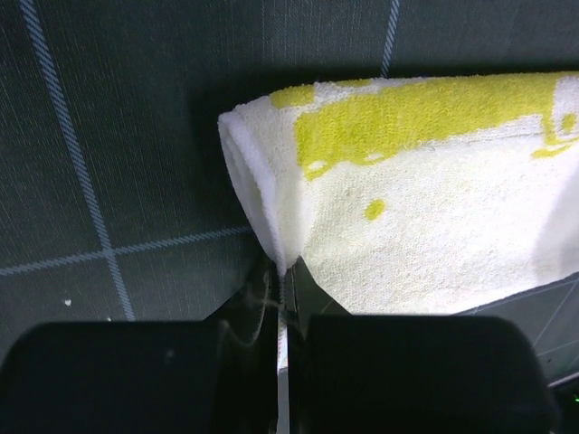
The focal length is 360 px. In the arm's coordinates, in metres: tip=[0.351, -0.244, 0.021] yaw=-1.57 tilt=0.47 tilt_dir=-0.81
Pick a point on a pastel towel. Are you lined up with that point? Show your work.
Pastel towel: at (422, 194)
Spot straight below the gripper: (275, 249)
Gap right in the picture ≈ 0.058 m
Gap up in the picture ≈ 0.026 m
Picture right, in the arm's axes = (cos(yaw), sin(yaw)) = (cos(-1.57), sin(-1.57)) = (0.001, -1.000)
Picture up, in the arm's axes = (-sin(yaw), cos(yaw)) = (1.000, 0.001)
Move = gap right × picture right + gap up × picture up = 0.058 × (0.001, -1.000) + 0.026 × (1.000, 0.001) = (0.026, -0.058) m
New position = tip + move = (0.351, -0.244) + (0.026, -0.058) = (0.377, -0.302) m
Distance to move = √(0.026² + (-0.058)²) = 0.064 m
Lined up (within 0.02 m)? 0.064 ≥ 0.02, so no
